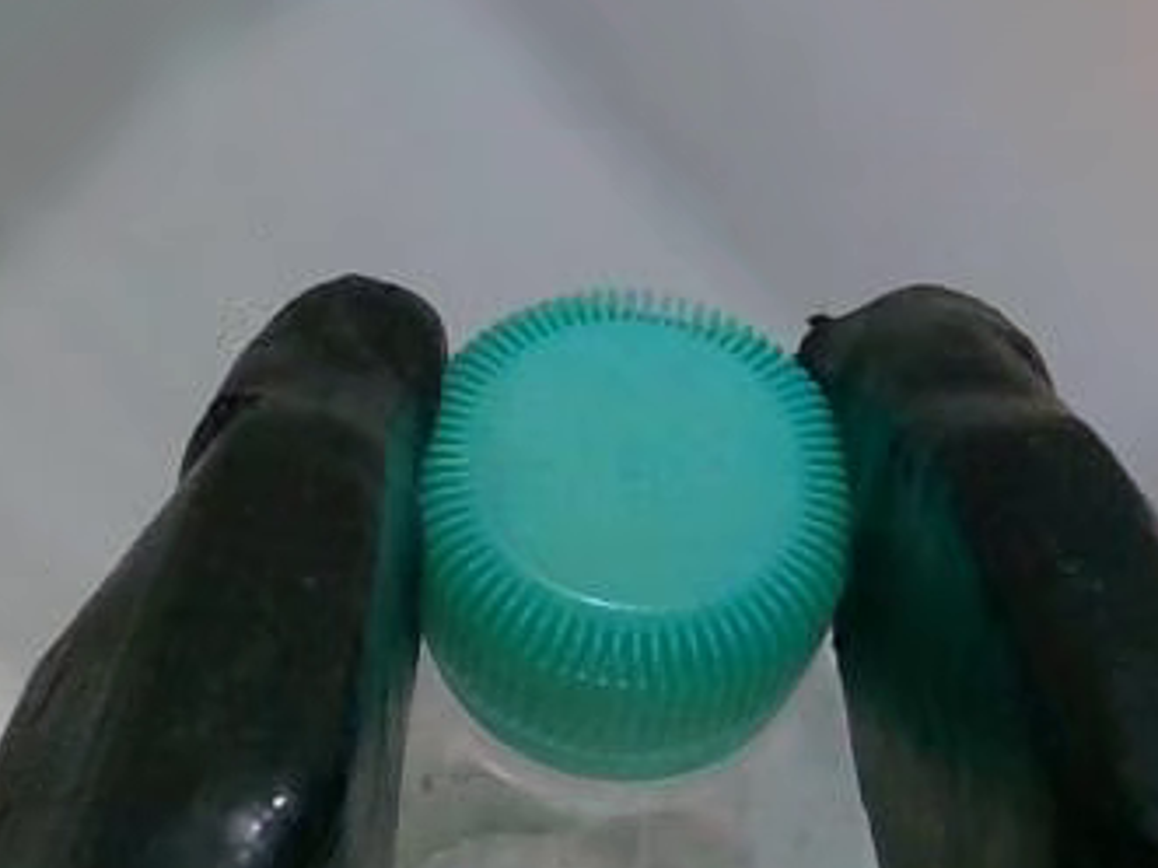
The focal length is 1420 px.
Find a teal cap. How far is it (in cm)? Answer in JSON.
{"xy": [627, 526], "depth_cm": 8.5}
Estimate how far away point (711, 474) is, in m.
0.087
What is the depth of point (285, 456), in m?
0.074
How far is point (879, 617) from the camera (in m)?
0.085
